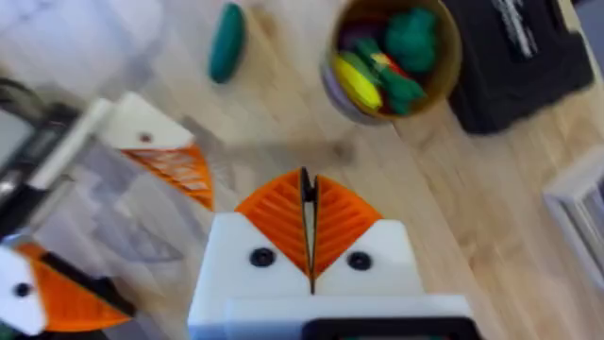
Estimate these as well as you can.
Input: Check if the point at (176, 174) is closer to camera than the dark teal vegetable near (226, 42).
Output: yes
